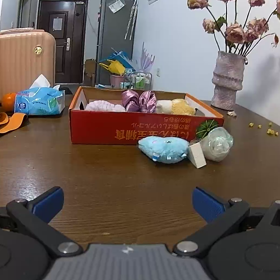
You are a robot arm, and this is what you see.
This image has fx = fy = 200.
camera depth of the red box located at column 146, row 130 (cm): 40
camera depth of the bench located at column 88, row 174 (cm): 31
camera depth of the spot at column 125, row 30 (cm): 287
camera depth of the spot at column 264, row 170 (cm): 38
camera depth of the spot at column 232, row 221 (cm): 8
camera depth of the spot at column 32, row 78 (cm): 56
